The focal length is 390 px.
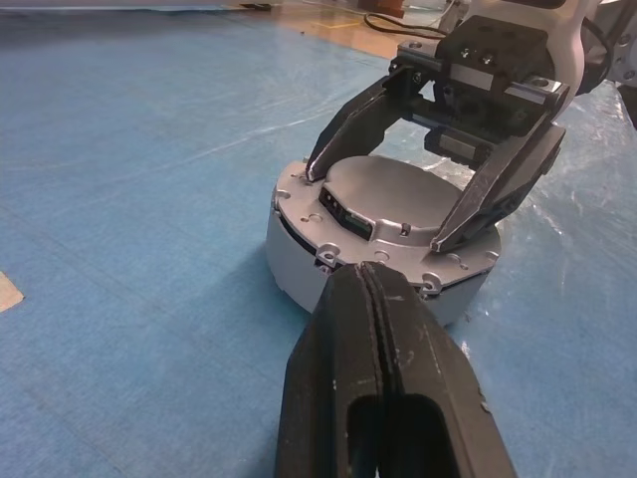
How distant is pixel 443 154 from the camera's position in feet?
0.616

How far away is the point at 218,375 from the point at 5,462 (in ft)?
0.191

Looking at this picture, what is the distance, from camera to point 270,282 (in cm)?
17.0

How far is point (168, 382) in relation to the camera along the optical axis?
4.95 inches

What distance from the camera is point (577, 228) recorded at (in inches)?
10.27

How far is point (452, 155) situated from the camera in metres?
0.184

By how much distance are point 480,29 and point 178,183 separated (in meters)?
0.169

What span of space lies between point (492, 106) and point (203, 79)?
29.9 cm

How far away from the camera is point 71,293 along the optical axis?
14.8 cm

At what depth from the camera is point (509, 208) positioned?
0.142m

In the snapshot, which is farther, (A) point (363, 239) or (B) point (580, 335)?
(B) point (580, 335)

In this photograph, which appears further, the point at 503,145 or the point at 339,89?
the point at 339,89

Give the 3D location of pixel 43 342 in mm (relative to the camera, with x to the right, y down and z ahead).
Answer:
(-93, 34, 130)

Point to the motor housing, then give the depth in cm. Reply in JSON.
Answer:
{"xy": [300, 264], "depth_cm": 14.0}

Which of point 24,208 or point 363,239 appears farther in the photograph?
point 24,208

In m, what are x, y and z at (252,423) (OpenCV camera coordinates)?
(-0.021, 0.056, 0.120)

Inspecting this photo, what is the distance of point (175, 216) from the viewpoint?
0.645ft

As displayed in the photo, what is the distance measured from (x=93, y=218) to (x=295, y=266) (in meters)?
0.109
